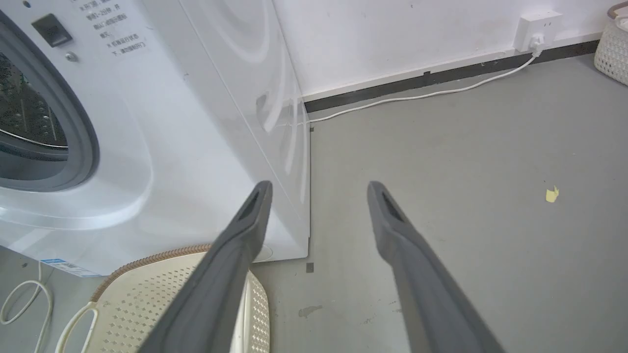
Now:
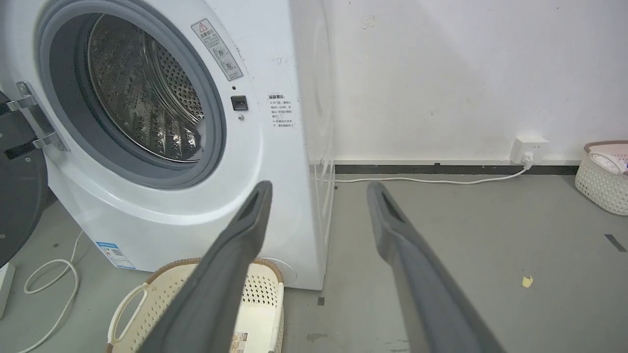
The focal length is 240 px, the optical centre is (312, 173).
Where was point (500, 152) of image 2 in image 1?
[502, 40]
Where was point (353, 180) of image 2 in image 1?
[331, 115]
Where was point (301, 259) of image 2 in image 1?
[268, 233]
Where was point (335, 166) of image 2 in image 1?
[305, 105]
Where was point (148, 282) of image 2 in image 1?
[94, 299]
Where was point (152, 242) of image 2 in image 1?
[93, 250]
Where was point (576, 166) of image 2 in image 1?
[595, 41]
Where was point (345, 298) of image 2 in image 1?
[336, 259]
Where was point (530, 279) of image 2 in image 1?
[554, 192]
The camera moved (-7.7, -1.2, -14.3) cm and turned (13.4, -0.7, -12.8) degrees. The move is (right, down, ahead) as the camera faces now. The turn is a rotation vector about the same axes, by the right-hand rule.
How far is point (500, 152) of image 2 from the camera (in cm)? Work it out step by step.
In image 1: (502, 40)
Lens distortion: too large to triangulate
Depth ~ 85.7 cm
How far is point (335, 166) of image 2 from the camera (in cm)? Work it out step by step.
In image 1: (305, 105)
Lens distortion: small
With the camera's turn undone = (305, 105) rotated by (-13.4, 0.7, 12.8) degrees = (317, 163)
Parallax in x = 317 - 335 = -18 px
Pixels from centre = 317 - 312 = 5 px
Depth = (focal length * move right - pixels from centre * move ahead) / parallax = (240 * (-7.7) - 5 * (-14.3)) / (-18) = (-1848 - (-71.5)) / (-18) = -1776.5 / (-18) = 98.7 cm
